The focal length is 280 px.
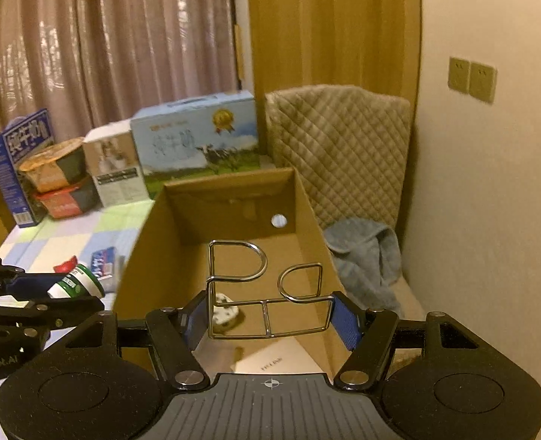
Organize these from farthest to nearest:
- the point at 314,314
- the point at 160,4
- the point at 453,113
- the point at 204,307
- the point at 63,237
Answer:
the point at 160,4 → the point at 453,113 → the point at 63,237 → the point at 314,314 → the point at 204,307

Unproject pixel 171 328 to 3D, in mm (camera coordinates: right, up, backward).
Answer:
(-31, -34, -81)

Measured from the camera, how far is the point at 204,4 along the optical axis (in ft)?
3.622

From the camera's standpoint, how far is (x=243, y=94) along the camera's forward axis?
1.902ft

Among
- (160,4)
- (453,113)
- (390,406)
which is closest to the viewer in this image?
(390,406)

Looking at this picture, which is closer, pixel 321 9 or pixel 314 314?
pixel 314 314

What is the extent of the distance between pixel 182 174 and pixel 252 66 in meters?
0.322

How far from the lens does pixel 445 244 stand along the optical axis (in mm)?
695

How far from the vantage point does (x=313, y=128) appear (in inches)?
27.07

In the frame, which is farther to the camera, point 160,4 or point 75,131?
point 75,131

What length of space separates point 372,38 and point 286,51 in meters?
0.244

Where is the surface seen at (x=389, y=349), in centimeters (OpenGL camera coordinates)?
(3.4, -3.6, -6.9)

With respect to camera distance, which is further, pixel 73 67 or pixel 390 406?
pixel 73 67

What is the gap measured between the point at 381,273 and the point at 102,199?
0.774m

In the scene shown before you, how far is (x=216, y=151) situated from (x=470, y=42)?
66.7 cm

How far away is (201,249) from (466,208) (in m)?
0.636

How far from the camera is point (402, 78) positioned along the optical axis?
0.679 m

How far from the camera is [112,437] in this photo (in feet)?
0.108

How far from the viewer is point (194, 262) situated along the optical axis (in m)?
0.443

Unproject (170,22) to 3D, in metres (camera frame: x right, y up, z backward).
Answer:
(-0.505, 1.007, -1.108)

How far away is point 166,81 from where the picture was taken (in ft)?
4.225

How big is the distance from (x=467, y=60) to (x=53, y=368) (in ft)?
2.613

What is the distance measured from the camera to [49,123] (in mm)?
606
